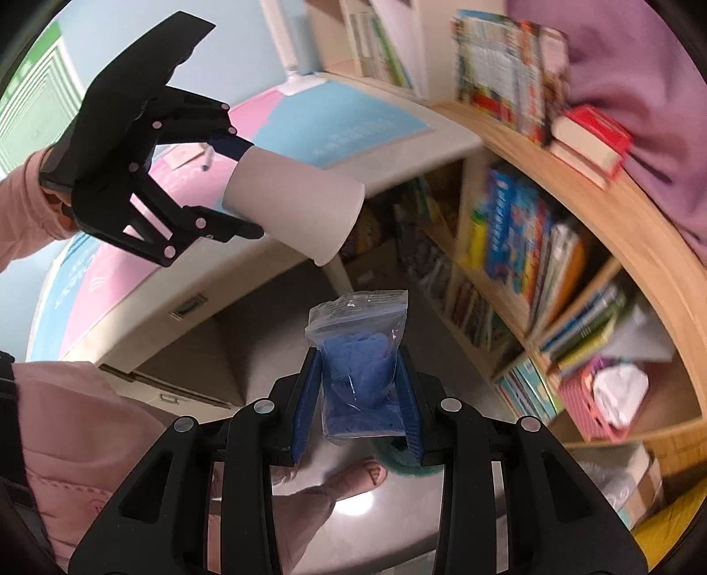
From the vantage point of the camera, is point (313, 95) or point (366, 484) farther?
point (366, 484)

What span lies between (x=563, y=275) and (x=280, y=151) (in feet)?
1.583

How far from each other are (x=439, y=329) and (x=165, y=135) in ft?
3.192

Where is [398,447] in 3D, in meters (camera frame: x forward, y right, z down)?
(0.702, 0.125, 0.474)

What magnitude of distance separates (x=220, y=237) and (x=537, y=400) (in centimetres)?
79.6

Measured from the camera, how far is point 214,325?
1.067 metres

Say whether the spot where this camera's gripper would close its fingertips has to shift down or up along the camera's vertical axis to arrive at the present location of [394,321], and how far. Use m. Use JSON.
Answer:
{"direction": "up", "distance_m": 0.021}

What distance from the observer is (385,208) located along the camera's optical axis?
846 mm

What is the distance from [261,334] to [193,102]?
1011 millimetres

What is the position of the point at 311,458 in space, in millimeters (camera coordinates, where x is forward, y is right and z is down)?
(805, -156, 593)

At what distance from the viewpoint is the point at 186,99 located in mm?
138

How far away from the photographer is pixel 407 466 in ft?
1.912

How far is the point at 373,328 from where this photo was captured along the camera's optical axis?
125 mm

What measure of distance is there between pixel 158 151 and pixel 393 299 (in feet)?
2.920

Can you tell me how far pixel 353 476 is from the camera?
0.722m

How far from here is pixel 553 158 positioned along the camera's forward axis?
290 mm

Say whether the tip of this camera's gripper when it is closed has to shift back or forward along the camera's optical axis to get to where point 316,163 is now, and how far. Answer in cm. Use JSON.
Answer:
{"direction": "forward", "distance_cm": 20.2}

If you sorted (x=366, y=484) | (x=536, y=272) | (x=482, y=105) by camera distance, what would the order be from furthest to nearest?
1. (x=366, y=484)
2. (x=536, y=272)
3. (x=482, y=105)

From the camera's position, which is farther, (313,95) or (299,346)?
(299,346)

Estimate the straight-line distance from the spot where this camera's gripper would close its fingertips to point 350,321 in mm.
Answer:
21

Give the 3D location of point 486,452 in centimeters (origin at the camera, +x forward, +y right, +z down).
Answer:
(5.4, 3.3, 4.1)

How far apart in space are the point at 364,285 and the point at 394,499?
0.748 m

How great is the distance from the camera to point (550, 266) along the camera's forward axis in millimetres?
354

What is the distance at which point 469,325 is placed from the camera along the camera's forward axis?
33.37 inches

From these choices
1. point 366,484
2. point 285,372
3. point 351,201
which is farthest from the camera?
point 285,372

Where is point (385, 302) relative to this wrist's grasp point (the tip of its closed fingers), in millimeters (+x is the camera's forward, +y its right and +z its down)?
(5, 14, -29)

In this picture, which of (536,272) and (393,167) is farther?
(536,272)
